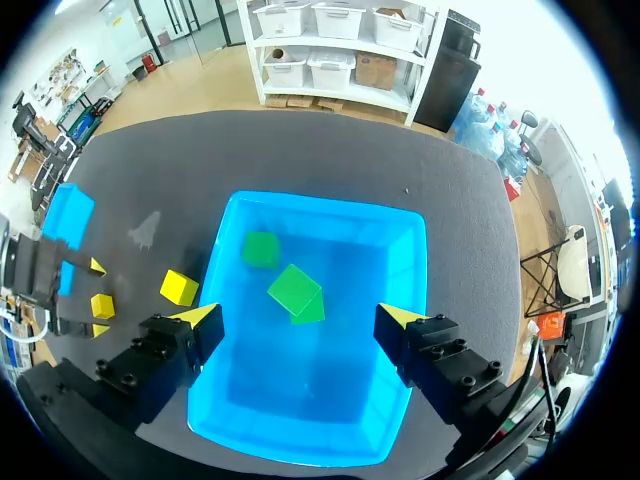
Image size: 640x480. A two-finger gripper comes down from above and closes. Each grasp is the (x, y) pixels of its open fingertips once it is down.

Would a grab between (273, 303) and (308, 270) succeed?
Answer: Yes

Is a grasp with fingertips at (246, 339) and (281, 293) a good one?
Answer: No

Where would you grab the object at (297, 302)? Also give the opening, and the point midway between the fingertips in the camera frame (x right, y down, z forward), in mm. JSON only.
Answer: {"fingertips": [[275, 273], [321, 312]], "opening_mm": 52, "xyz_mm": [-8, 51, 176]}

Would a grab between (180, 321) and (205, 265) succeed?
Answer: Yes

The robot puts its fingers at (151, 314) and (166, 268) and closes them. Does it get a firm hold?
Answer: No

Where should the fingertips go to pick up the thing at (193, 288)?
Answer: [[176, 314], [193, 264]]

